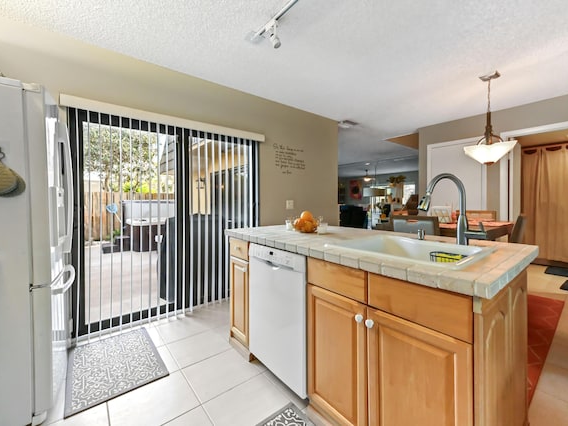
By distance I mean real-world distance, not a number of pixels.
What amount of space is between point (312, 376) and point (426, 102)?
135 inches

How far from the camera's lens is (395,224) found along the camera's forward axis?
2772 millimetres

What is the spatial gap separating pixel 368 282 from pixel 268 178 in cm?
241

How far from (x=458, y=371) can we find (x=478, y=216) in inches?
134

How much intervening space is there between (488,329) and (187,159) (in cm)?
263

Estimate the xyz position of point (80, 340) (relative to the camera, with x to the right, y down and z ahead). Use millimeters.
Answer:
(-1629, 1028, 2175)

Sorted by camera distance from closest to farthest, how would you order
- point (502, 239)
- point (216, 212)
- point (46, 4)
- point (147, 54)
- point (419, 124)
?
point (46, 4) < point (147, 54) < point (216, 212) < point (502, 239) < point (419, 124)

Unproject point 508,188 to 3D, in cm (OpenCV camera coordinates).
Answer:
(326, -35, 356)

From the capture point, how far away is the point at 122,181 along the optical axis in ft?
7.57

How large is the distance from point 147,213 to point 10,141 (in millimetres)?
1220

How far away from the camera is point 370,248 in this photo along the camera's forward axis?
1537 millimetres

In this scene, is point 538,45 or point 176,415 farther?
point 538,45

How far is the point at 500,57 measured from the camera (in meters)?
2.18

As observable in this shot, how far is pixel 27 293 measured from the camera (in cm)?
133

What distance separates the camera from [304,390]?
1374 millimetres

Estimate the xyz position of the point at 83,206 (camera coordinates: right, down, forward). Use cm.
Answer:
(-160, -5, 217)

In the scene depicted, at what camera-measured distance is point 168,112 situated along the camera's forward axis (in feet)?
8.43

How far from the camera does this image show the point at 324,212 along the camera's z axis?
3954 millimetres

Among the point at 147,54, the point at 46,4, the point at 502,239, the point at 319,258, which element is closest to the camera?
the point at 319,258

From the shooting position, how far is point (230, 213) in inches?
118

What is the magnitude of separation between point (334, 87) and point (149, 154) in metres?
2.05

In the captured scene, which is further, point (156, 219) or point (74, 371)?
point (156, 219)
